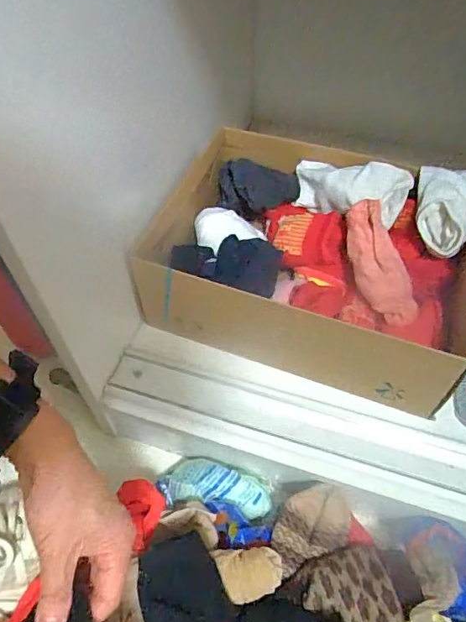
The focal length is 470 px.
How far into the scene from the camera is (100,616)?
0.325 metres

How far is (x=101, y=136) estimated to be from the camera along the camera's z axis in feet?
1.642

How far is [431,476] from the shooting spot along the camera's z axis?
1.490ft

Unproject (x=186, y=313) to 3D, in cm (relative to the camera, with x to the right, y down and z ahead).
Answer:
(-5.0, 0.3, 51.0)

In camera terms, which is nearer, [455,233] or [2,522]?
[2,522]

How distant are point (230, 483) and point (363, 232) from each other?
301 mm

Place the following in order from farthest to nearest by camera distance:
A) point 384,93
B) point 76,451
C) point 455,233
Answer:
1. point 384,93
2. point 455,233
3. point 76,451

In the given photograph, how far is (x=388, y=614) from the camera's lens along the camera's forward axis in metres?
0.411

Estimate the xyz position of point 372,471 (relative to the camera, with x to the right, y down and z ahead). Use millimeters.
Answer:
(135, 155, 457)

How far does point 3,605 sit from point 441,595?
41.4 cm

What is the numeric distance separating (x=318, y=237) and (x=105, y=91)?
0.274m

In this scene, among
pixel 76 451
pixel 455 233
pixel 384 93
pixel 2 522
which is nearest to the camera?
pixel 76 451

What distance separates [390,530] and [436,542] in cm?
6.9

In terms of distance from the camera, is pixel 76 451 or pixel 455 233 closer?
pixel 76 451

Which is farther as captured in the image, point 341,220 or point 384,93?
point 384,93

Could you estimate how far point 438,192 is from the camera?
51.7cm

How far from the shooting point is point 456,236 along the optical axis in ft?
1.680

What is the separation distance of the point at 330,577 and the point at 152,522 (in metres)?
0.173

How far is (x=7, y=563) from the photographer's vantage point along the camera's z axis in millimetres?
422

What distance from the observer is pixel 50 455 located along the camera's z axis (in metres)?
0.321

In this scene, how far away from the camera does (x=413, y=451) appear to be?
46.9 centimetres

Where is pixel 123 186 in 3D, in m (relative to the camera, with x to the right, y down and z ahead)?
(-0.130, -0.147, 0.549)
